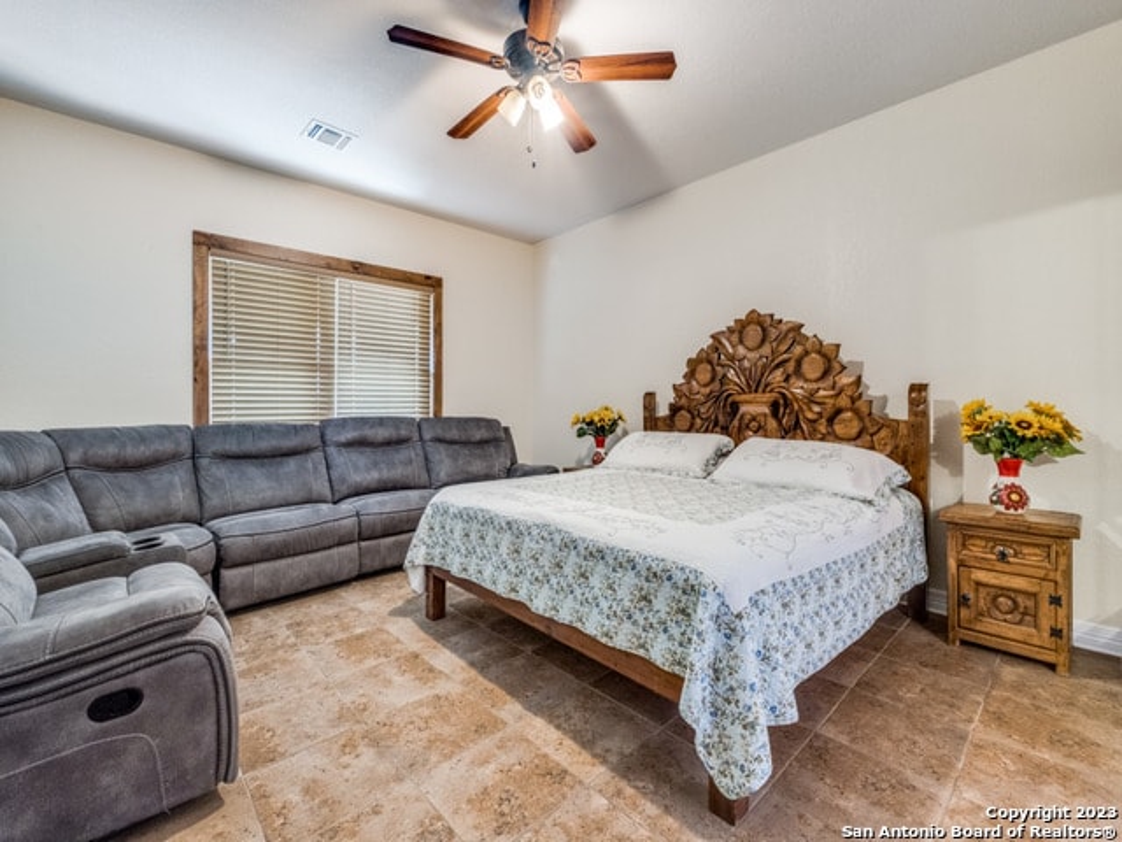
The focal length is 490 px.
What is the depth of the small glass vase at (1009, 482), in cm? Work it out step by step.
Endpoints: (1009, 457), (1009, 512)
True size ≈ 26.1 cm
Size in the image = 512 − 457 = 55 px
Distance from the camera = focal length × true size ÷ size in the image = 490 × 26.1 ÷ 55 = 232.5 cm
